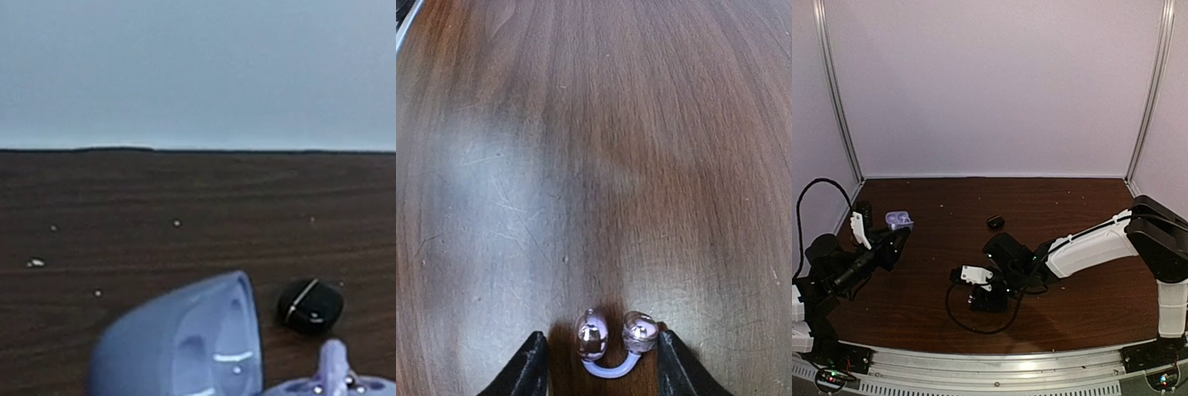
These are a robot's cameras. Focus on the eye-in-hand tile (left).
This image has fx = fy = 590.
Camera-to-spot at pixel (379, 50) range, in mm?

Its depth is about 720 millimeters.

Which of these two is further from the camera: the spot at pixel (342, 107), the spot at pixel (314, 6)?

The spot at pixel (342, 107) is deeper.

The spot at pixel (240, 102) vs the spot at pixel (132, 279): is the first one nearer the camera? Yes or no?

No

how far away is the spot at pixel (58, 74) from the camera in this shot
Report lengths in mm.

I'd estimate 585 millimeters.

What's the straight distance from the spot at pixel (379, 50) over to the spot at pixel (132, 279), in mm?

I'd say 466 millimeters.

what is distance of the spot at pixel (379, 351) to the camera
Report lengths in mm.

The depth is 429 millimeters.

Measure the straight-line distance from the spot at pixel (58, 74) to the spot at pixel (314, 6). Report lengths in mm.

About 300 millimeters apart.

